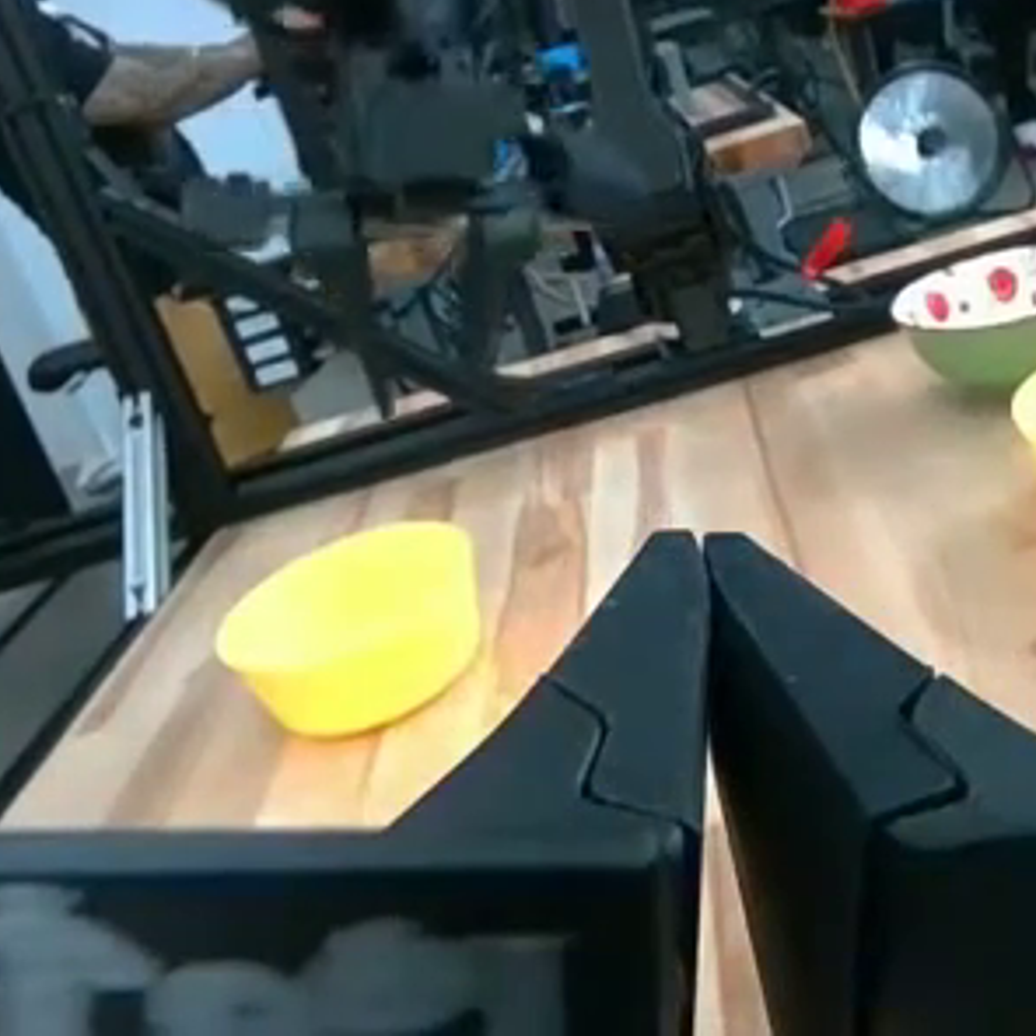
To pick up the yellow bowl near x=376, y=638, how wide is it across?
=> Around 10.4cm across.
